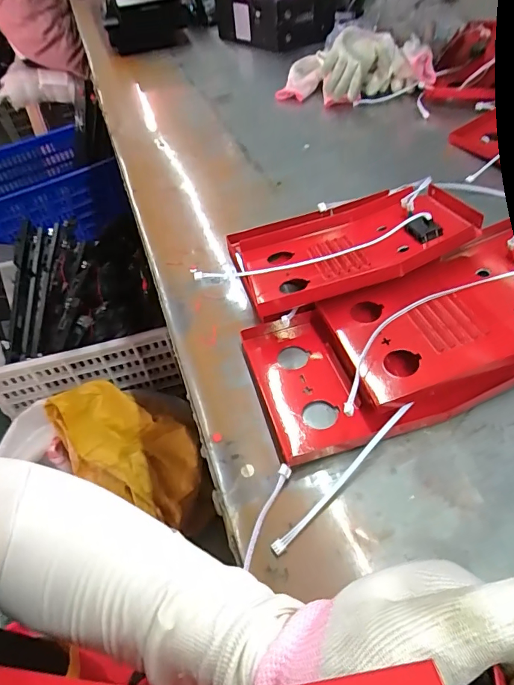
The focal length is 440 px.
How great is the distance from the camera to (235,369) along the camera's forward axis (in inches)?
17.28

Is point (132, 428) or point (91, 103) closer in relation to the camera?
point (132, 428)

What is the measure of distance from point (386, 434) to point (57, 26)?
2.27 m

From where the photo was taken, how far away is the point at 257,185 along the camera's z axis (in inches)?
26.18

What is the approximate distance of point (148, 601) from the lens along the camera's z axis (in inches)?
8.22

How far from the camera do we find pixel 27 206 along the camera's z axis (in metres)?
1.93

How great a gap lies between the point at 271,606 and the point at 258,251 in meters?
0.43

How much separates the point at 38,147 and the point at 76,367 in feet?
4.76

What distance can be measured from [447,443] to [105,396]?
0.88m

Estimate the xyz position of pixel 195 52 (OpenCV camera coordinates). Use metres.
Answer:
(-0.156, -0.739, 1.126)

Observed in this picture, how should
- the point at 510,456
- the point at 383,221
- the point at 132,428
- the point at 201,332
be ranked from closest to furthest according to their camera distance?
the point at 510,456, the point at 201,332, the point at 383,221, the point at 132,428

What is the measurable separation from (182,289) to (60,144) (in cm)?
193.3

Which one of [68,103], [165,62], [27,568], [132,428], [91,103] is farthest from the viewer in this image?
[68,103]

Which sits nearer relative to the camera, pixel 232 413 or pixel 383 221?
pixel 232 413

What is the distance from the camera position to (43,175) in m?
2.06

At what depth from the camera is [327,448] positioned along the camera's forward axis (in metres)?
0.36

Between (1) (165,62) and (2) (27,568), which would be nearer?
(2) (27,568)

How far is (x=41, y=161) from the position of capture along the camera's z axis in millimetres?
2055

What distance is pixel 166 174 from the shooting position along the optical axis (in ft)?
2.26

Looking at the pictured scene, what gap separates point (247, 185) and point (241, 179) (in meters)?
0.03

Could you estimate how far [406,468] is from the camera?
13.95 inches

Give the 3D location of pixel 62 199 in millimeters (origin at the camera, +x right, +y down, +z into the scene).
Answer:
(-817, -600, 1852)

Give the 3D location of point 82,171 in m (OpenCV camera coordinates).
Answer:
(-0.702, -0.690, 1.777)
